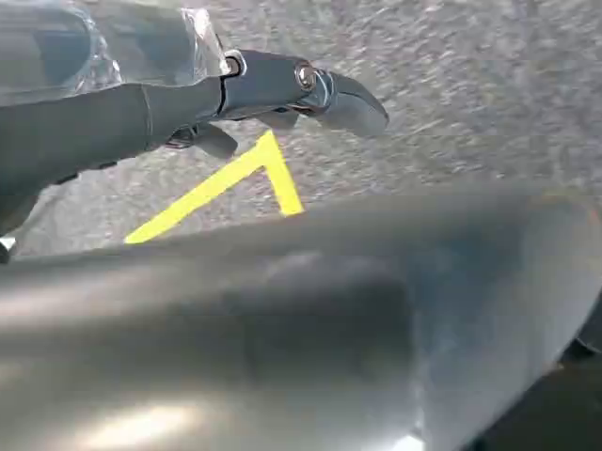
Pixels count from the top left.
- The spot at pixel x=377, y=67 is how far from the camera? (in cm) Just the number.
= 40.8
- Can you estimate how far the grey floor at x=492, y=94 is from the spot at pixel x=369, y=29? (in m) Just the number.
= 0.135
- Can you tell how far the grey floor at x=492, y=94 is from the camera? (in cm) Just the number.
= 36.7
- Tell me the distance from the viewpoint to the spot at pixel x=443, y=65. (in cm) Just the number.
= 38.1
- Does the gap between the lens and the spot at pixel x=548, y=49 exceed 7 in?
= yes
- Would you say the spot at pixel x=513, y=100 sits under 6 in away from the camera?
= no
